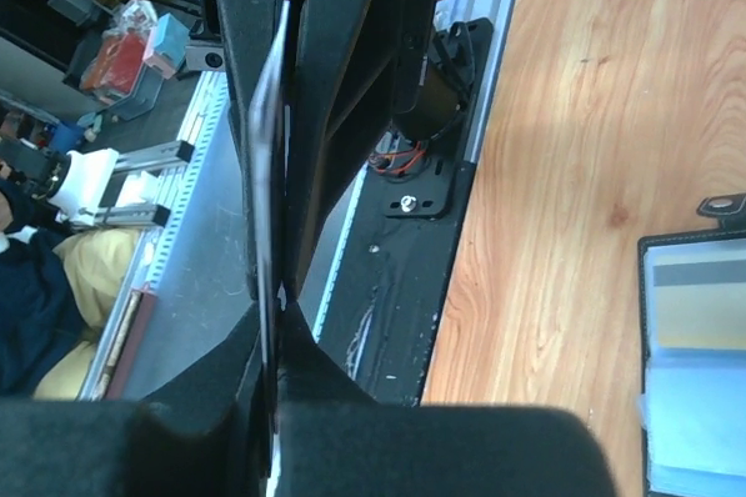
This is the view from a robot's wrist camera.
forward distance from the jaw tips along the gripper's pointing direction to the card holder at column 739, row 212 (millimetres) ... 106
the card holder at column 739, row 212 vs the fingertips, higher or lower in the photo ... higher
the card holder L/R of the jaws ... right
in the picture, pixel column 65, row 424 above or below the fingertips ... below
